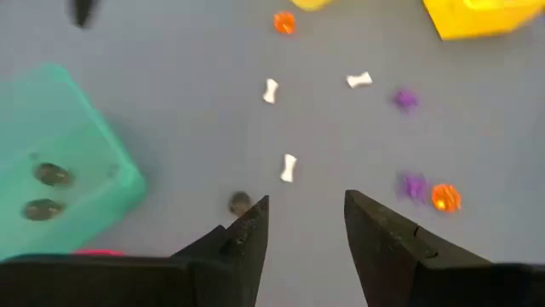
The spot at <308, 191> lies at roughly 9.9 inches from the camera.
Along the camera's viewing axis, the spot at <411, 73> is 11.9 inches out.
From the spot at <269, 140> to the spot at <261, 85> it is 2.5 inches.
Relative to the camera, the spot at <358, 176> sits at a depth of 10.2 inches.
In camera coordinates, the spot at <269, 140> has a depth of 10.6 inches.
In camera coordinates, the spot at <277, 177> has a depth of 10.1 inches.
